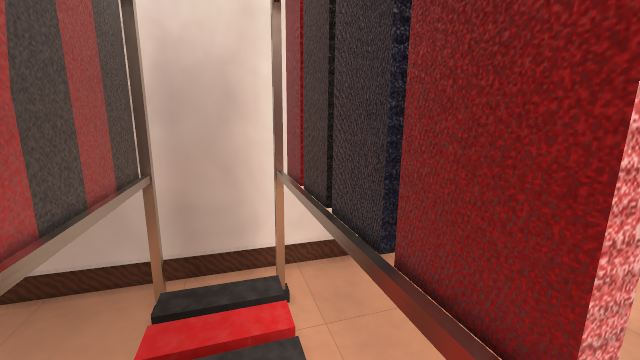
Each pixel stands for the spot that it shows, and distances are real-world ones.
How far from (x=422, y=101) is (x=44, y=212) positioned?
2.150ft

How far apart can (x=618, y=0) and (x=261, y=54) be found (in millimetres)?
1440

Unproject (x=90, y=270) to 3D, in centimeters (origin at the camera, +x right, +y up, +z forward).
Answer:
(-111.5, -44.0, 135.0)

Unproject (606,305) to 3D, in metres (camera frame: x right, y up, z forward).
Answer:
(0.194, -0.085, 0.189)

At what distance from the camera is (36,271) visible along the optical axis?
1291 mm

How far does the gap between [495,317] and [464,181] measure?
12.5 centimetres

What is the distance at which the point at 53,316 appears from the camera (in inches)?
47.08

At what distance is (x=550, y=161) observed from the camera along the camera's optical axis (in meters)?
0.200

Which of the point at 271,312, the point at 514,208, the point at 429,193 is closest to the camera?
the point at 514,208

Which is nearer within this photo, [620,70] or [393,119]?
[620,70]

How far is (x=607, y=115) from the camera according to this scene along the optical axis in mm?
169

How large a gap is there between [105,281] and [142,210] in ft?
1.304

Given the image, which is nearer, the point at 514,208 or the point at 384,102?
the point at 514,208

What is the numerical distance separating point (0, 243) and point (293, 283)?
3.938 ft

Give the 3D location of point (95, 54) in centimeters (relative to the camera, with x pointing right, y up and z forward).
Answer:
(-58.7, 32.8, 72.7)

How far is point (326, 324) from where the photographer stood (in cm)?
116.6

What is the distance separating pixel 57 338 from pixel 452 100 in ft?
5.114

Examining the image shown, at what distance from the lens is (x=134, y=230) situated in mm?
1386

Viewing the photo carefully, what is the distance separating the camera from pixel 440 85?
299 mm

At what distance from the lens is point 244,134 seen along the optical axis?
4.794 ft

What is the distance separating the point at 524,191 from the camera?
0.219m

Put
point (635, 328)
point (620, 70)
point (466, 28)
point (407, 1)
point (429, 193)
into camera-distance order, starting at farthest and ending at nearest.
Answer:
1. point (635, 328)
2. point (407, 1)
3. point (429, 193)
4. point (466, 28)
5. point (620, 70)

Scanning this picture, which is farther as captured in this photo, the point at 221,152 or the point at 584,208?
the point at 221,152
